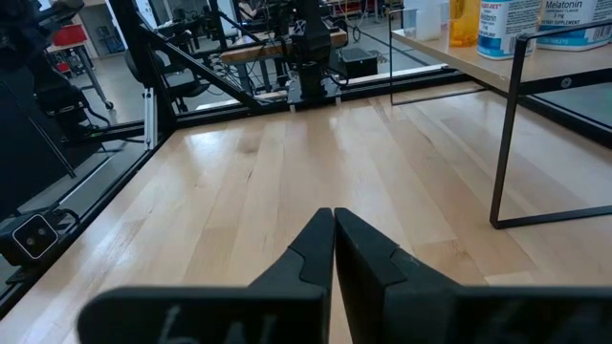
<question>Tell me how far into the scene the spot at 287,49 sits, measured from the camera. Give it in metres.</question>
<answer>0.650</answer>
<question>Depth estimate for the spot at 223,122, please. Give it in metres.</question>
<answer>0.749</answer>
<question>Find the distance between the spot at 295,15 and the camera. Give it in metres.</question>
<answer>0.618</answer>
<question>What's the straight distance from the spot at 295,15 over to the spot at 223,122 (metres)?</question>
<answer>0.295</answer>
<question>Which is nearer to us in this shot, the spot at 169,118 or the spot at 232,163?</question>
<answer>spot at 232,163</answer>
<question>Kindly provide the distance between the spot at 31,50 and the spot at 169,118. Give it in metres.</question>
<answer>0.272</answer>
<question>For this image, determine the depth of the spot at 212,106. Give it in metres.</question>
<answer>0.797</answer>
